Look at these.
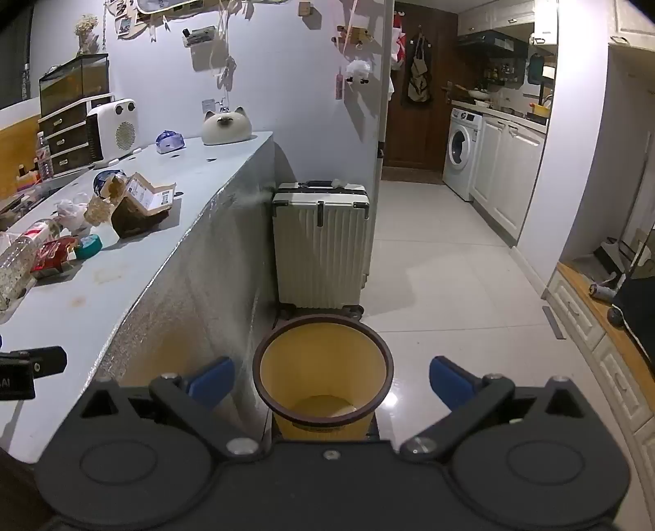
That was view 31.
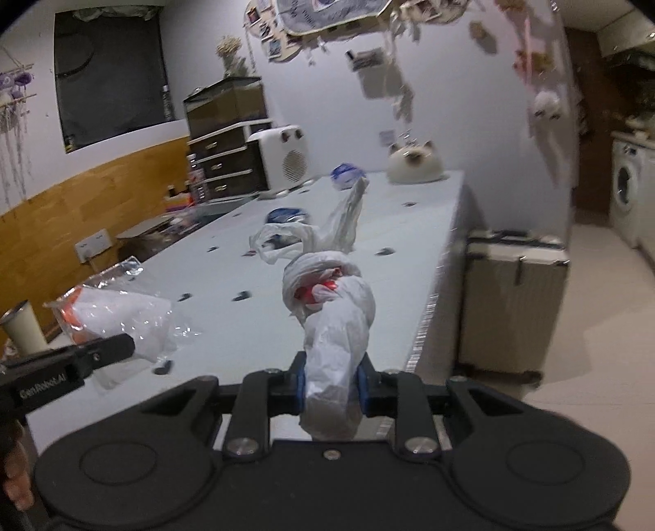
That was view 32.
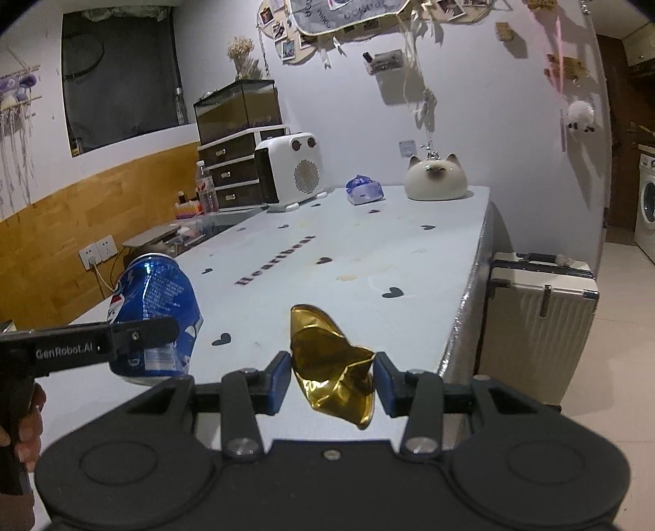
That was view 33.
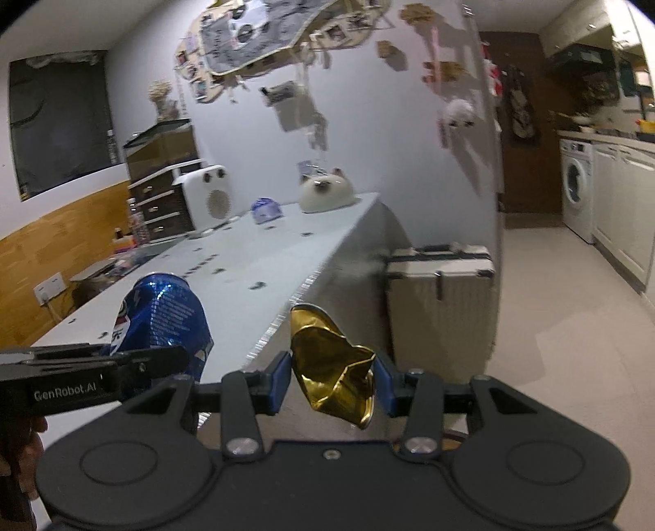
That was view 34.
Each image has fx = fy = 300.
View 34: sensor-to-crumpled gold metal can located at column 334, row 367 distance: 133 millimeters
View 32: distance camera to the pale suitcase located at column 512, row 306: 860 millimeters
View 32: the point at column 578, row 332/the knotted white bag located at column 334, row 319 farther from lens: the point at column 578, row 332
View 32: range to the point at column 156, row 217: 1152 millimeters
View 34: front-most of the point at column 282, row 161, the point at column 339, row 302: the point at column 339, row 302
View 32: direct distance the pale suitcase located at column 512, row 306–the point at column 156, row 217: 1435 millimeters
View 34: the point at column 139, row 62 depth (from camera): 1007 millimeters
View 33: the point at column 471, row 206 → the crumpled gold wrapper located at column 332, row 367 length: 677 millimeters
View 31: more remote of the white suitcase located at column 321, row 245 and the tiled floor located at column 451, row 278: the tiled floor
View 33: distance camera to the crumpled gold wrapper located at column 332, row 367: 133 millimeters
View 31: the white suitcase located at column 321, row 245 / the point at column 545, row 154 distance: 1454 millimeters
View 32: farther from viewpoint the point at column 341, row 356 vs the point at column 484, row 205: the point at column 484, row 205
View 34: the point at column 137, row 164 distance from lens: 1065 millimeters
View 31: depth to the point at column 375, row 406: 450 millimeters
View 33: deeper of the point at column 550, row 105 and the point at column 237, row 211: the point at column 237, row 211
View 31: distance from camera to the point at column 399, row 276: 1601 millimeters
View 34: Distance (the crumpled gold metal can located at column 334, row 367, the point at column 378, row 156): 974 millimeters
